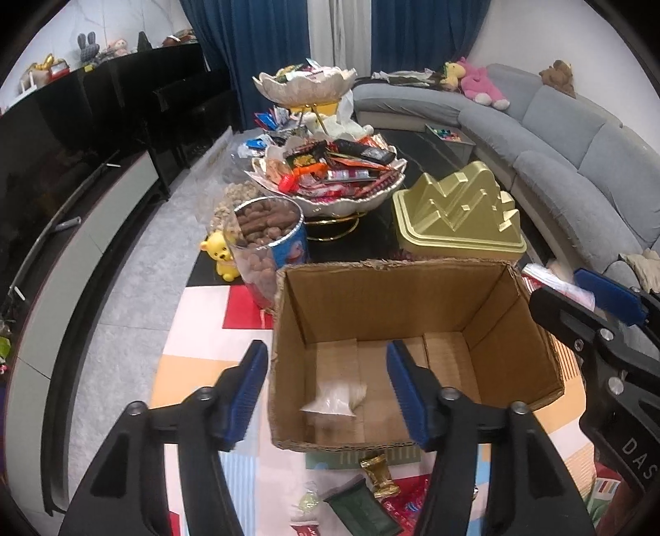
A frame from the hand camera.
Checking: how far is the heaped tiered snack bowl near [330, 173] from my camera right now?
around 14.9 inches
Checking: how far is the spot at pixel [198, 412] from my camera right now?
around 2.5 inches
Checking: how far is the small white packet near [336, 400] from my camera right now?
around 10.7 inches
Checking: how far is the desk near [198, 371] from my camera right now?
around 12.2 inches
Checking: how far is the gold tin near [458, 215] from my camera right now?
around 11.4 inches
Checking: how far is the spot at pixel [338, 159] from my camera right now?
around 15.5 inches
